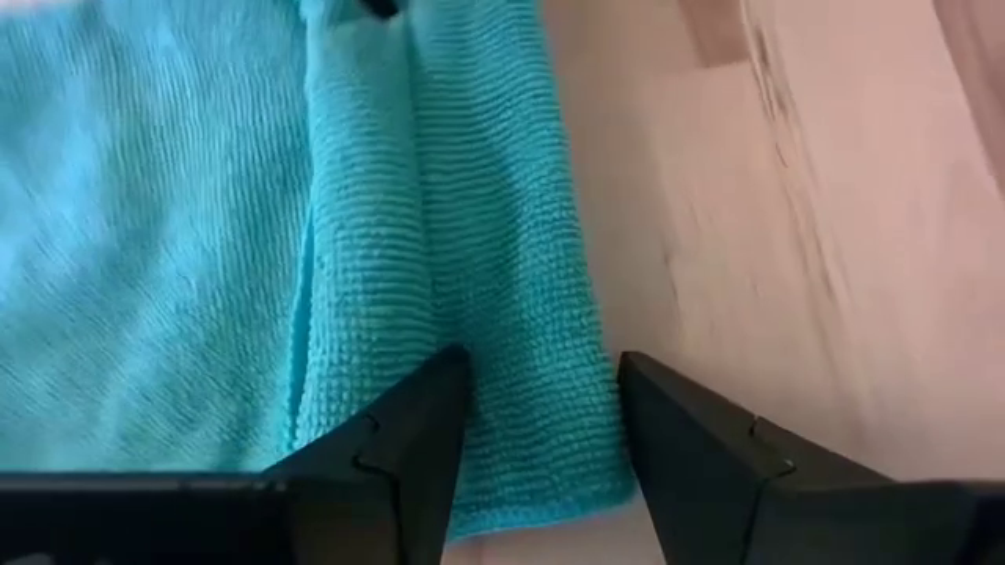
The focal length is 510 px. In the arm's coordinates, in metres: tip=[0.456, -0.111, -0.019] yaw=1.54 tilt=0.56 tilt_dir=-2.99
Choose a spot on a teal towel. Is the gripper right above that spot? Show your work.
Teal towel: pixel (288, 204)
Where the gripper would land: (553, 376)
Gap right in the picture ≈ -0.062 m
Gap up in the picture ≈ 0.040 m
Picture right, in the arm's axes = (cos(yaw), sin(yaw)) = (cos(1.54), sin(1.54)) = (0.031, 1.000)
Picture up, in the arm's axes = (-sin(yaw), cos(yaw)) = (-1.000, 0.031)
Move = gap right × picture right + gap up × picture up = -0.062 × (0.031, 1.000) + 0.040 × (-1.000, 0.031) = (-0.042, -0.061) m
Goal = tip + move = (0.456, -0.111) + (-0.042, -0.061) = (0.414, -0.172) m
Length of the move = √((-0.042)² + (-0.061)²) = 0.074 m
Lined up (within 0.02 m)? 0.074 ≥ 0.02, so no
